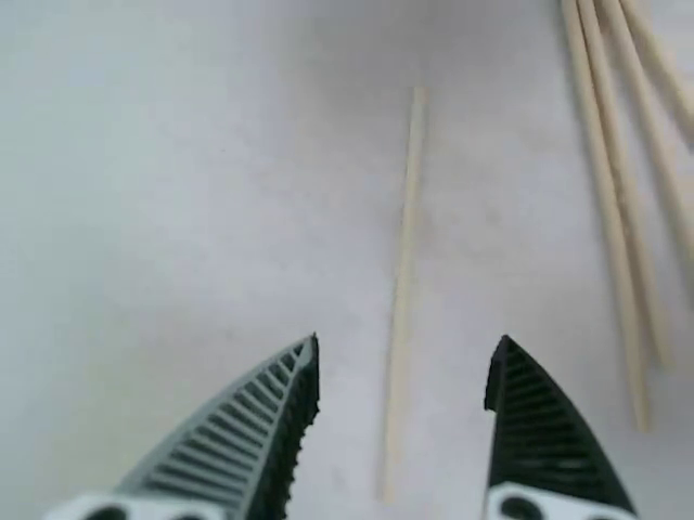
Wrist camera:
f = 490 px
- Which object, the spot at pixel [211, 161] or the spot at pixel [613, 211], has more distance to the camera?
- The spot at pixel [211, 161].
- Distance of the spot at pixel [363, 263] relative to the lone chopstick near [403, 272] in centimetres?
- 1.8 centimetres.
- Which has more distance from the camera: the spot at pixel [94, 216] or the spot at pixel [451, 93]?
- The spot at pixel [94, 216].
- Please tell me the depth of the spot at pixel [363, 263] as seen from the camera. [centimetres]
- 21.6 centimetres.
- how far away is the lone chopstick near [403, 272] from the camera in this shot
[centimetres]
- 21.3 centimetres.
